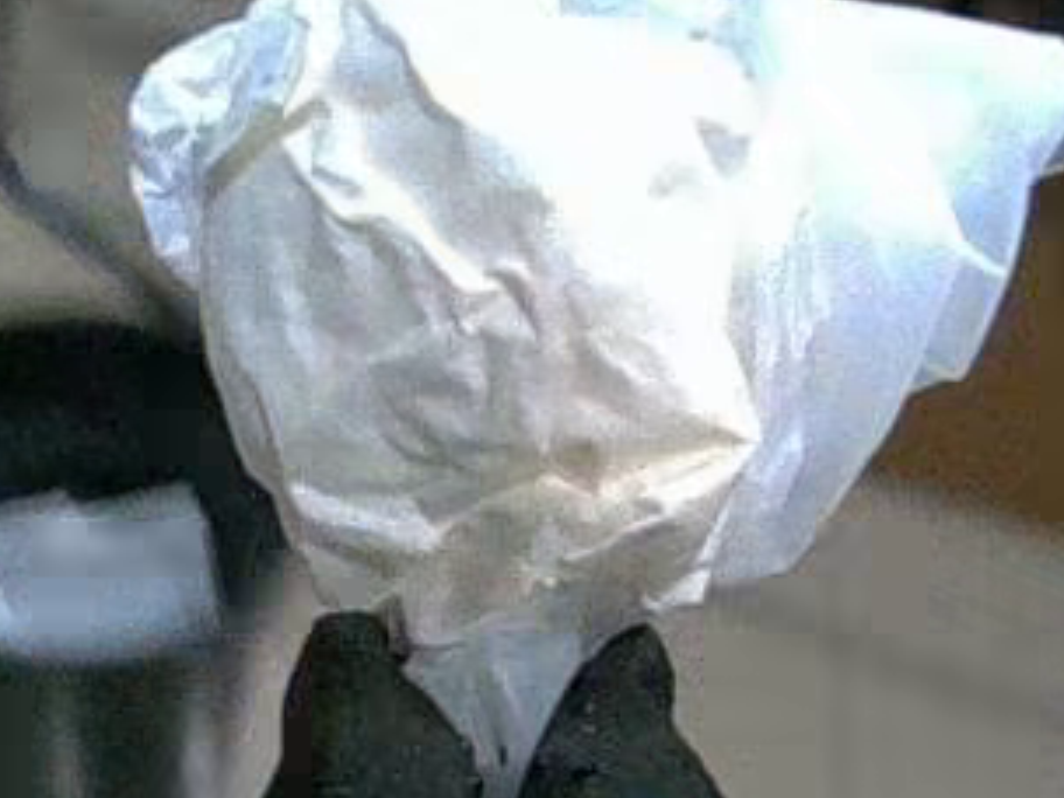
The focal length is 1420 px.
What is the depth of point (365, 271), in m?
0.083
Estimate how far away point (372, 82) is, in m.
0.083
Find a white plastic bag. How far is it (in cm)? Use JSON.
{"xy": [582, 271], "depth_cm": 8.0}
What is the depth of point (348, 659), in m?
0.087
